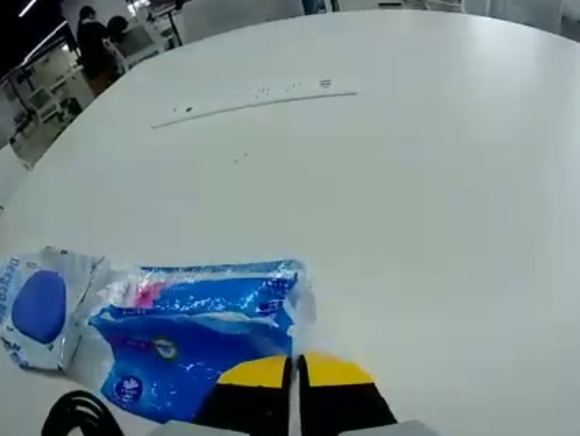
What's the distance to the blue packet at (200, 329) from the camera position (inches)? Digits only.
5
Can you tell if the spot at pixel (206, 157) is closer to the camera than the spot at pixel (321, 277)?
No.
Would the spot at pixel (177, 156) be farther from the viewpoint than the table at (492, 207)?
Yes.
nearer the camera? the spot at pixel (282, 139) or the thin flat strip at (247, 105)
spot at pixel (282, 139)
